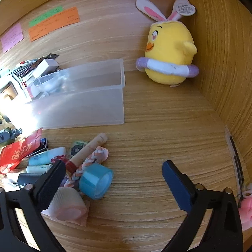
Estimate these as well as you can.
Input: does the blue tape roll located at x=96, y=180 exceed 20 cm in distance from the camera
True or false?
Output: False
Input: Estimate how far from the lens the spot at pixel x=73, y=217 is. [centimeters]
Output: Estimated at 8.5 cm.
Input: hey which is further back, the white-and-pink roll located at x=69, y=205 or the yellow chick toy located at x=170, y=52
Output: The yellow chick toy lies farther out.
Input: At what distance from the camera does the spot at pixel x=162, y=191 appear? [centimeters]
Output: 12.1 cm.
